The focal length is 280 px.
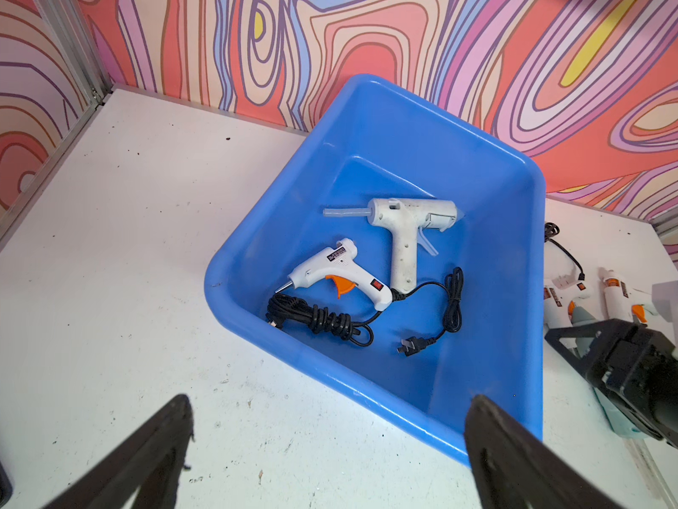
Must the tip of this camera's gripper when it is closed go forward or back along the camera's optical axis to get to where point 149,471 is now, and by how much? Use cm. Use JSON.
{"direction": "back", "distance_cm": 2.3}

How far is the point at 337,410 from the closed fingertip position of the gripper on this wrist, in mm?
256

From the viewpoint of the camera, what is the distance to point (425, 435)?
0.22 metres

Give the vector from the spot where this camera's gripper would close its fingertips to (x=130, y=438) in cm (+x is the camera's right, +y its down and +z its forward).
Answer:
(-5.0, -0.5, -2.5)

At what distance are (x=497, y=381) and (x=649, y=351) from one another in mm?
137

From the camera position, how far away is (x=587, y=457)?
37.9 cm

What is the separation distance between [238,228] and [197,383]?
6.63 inches

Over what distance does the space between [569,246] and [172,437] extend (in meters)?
0.68

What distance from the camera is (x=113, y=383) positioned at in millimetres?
281

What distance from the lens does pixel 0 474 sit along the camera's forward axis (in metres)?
0.23

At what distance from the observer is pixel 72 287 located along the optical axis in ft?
1.01

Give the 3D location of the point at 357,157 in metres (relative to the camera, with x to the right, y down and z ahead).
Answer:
(0.031, -0.161, 0.502)

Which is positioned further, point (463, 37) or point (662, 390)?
point (463, 37)

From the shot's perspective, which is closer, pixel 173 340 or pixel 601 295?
pixel 173 340

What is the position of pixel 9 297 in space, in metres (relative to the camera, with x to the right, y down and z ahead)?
(-0.351, 0.043, 0.288)

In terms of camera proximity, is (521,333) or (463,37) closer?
(521,333)

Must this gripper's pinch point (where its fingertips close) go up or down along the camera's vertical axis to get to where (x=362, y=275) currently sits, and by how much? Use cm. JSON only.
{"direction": "up", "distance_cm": 2.4}

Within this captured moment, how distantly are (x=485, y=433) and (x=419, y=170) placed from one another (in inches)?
17.62

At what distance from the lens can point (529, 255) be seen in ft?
1.12

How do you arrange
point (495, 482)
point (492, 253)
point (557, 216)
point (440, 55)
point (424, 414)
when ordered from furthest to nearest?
point (557, 216) → point (440, 55) → point (492, 253) → point (424, 414) → point (495, 482)

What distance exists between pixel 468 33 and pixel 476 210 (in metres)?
0.25

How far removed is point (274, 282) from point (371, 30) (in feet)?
1.21

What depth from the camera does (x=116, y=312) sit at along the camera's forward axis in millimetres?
308

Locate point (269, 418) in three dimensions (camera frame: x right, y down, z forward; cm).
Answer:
(-7.5, 16.3, 30.4)

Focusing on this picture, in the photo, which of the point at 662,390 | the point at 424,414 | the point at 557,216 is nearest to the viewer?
the point at 424,414

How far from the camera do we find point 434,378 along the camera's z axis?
369 mm

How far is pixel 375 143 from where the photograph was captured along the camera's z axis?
0.48m
